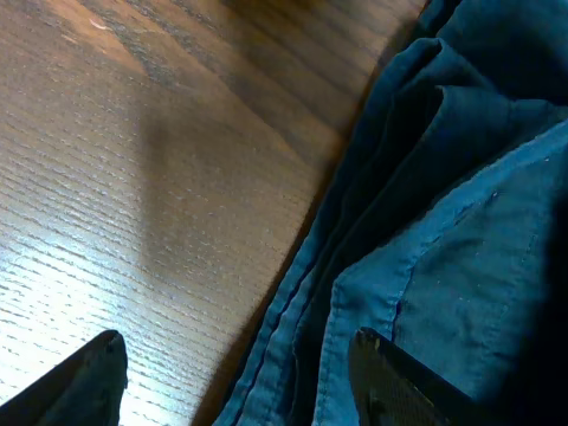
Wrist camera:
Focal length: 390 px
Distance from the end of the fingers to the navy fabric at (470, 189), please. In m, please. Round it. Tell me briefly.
The distance separating the navy fabric at (470, 189) from the fingertips is 0.11 m.

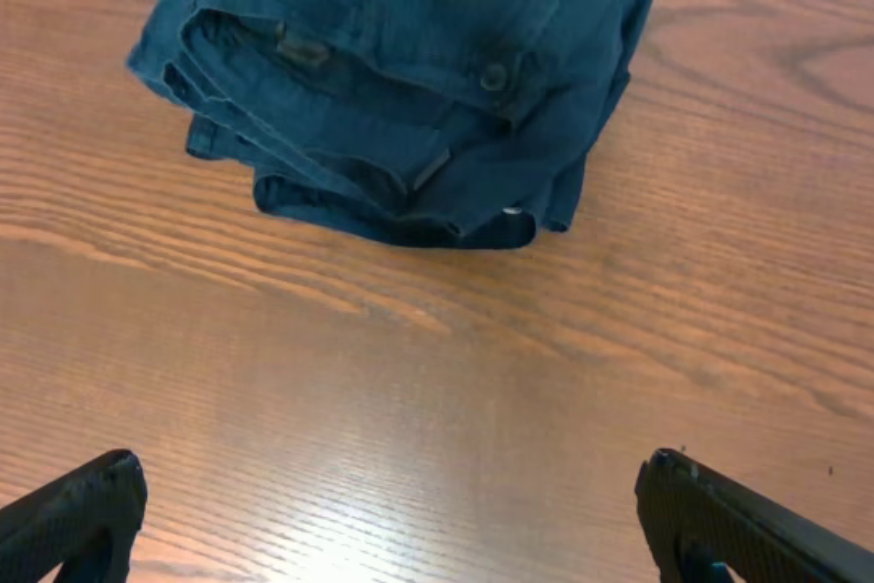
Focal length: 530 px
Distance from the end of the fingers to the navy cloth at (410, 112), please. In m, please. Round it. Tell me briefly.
The distance separating the navy cloth at (410, 112) from the fingertips is 0.27 m.

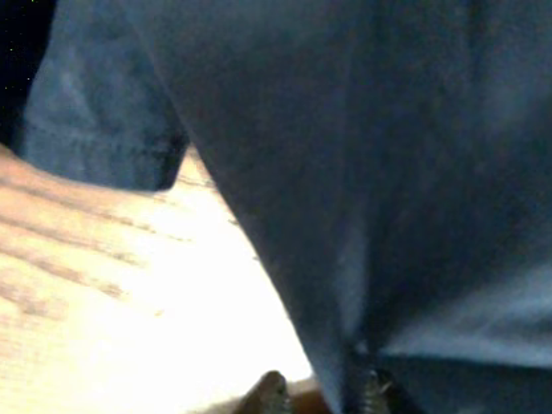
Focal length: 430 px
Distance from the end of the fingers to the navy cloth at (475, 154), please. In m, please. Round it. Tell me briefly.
The distance separating the navy cloth at (475, 154) from the fingertips is 0.09 m.

